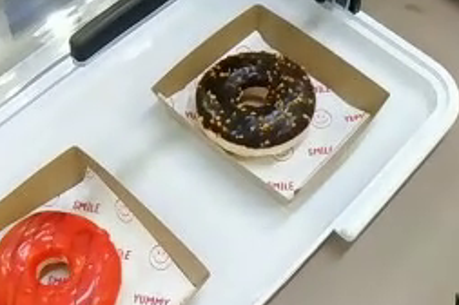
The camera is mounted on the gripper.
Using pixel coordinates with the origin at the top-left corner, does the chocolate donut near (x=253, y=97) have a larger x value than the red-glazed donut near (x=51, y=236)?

yes

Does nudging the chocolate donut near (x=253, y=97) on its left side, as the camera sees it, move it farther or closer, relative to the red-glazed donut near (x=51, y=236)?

farther

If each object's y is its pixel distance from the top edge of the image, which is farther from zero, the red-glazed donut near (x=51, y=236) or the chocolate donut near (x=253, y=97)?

the red-glazed donut

